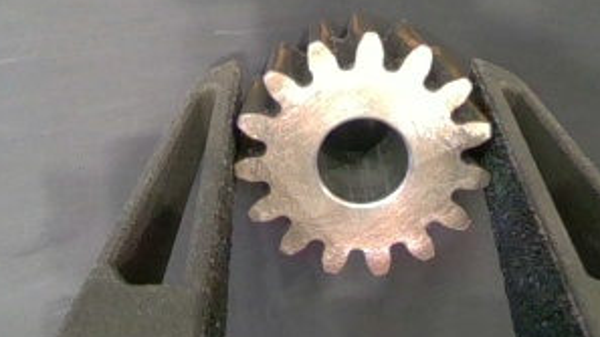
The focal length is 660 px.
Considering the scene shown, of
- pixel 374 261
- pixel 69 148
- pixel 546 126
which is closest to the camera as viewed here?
pixel 546 126

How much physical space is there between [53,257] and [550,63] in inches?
4.57

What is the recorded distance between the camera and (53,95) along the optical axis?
0.449ft

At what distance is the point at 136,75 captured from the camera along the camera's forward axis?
0.134 metres

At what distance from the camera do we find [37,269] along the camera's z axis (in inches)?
6.04

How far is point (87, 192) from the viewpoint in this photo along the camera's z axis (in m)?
0.145

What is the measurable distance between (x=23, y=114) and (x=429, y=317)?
0.101 metres

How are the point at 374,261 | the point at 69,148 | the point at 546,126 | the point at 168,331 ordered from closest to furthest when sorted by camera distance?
the point at 168,331 < the point at 546,126 < the point at 374,261 < the point at 69,148

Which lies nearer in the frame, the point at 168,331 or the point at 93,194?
the point at 168,331

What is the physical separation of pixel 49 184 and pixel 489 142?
9.4cm

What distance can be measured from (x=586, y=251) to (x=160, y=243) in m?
0.057

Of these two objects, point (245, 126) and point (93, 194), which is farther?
point (93, 194)

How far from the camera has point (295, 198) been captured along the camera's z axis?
0.116 meters

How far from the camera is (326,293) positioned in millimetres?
152

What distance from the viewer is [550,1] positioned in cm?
12.4

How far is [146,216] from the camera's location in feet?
0.283

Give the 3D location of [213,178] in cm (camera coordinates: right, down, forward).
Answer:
(-1.2, 0.1, 8.9)

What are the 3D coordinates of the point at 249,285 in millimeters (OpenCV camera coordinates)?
(-12, 26, 152)

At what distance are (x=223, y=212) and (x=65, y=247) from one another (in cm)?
7.8

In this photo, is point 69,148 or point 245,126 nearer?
point 245,126

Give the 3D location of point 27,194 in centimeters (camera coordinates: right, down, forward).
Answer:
(-6.1, 0.6, 14.6)

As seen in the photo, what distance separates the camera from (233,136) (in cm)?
11.2
